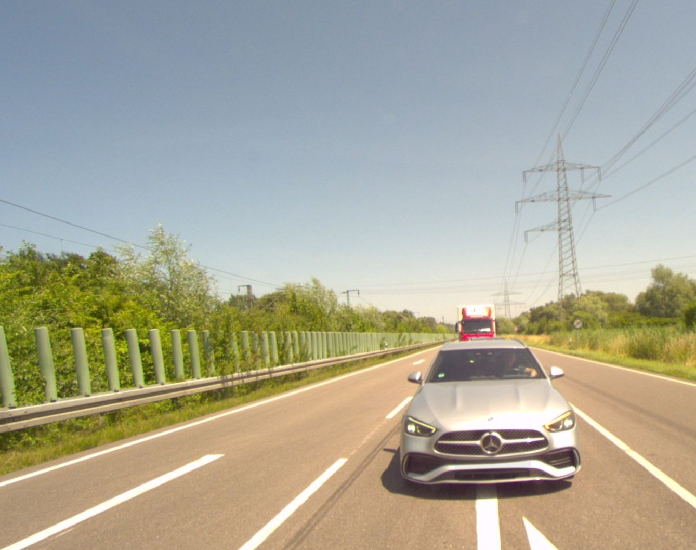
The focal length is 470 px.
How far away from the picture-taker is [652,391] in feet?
33.5

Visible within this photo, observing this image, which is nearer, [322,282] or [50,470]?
[50,470]

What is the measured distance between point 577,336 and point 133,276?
1187 inches

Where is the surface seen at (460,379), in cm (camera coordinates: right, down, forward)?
(161, 149, 653)

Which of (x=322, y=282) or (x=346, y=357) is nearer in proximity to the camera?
(x=346, y=357)

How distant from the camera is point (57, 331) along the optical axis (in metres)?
11.2

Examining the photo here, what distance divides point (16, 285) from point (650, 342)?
73.4ft

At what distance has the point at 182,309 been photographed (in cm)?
1760

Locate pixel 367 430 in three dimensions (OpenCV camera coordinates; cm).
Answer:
(38, 280, 852)

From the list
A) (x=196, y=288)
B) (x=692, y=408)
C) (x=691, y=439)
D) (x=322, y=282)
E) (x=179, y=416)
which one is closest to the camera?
(x=691, y=439)

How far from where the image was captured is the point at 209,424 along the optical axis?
10.6m

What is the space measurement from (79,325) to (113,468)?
23.5 feet

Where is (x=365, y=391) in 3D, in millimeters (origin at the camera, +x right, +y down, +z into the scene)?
(594, 3605, 14753)

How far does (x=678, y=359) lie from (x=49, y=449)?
18.9 meters

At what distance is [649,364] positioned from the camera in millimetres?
15871

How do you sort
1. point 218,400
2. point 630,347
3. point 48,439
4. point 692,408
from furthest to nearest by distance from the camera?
1. point 630,347
2. point 218,400
3. point 48,439
4. point 692,408

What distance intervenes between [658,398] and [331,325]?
22666 mm

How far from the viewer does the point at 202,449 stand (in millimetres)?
8184

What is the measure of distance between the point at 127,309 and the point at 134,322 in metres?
1.32

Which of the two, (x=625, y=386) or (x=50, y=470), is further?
(x=625, y=386)

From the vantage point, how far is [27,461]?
826 centimetres

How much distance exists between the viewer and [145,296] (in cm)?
1621

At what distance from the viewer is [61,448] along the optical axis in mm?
9184
